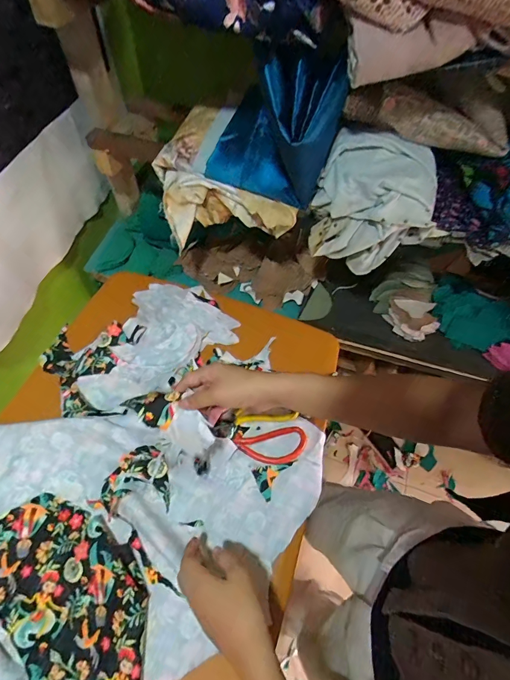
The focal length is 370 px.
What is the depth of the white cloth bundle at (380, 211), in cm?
60.4
